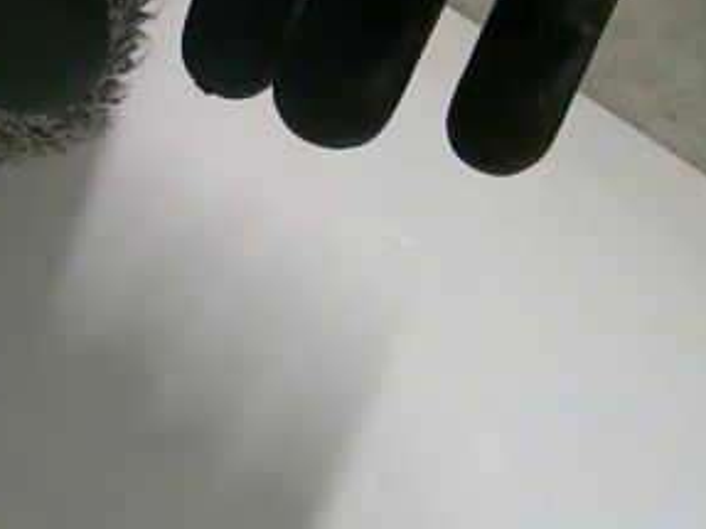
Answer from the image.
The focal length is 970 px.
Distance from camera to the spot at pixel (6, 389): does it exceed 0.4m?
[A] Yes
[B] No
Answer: B
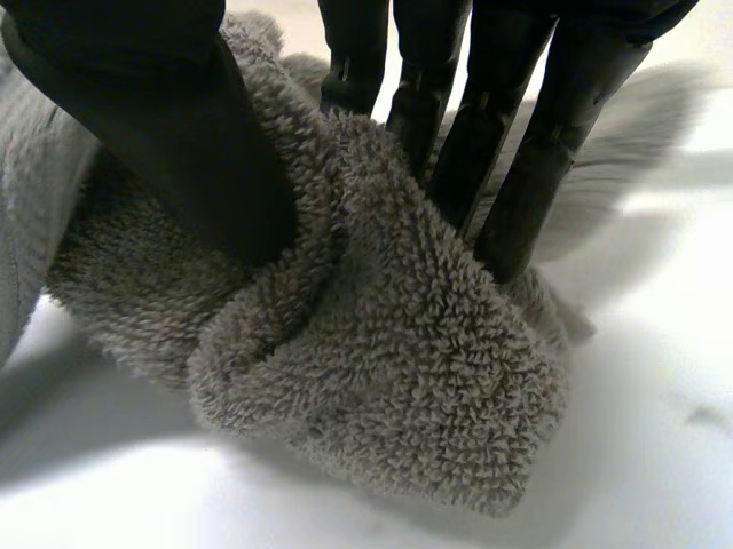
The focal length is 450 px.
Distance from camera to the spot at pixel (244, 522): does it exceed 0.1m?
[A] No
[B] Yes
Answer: B
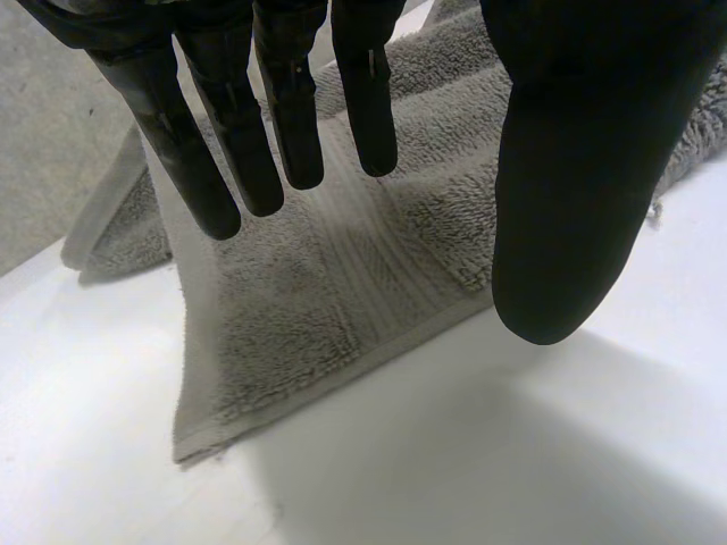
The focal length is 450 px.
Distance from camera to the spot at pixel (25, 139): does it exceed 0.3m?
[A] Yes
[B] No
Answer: A
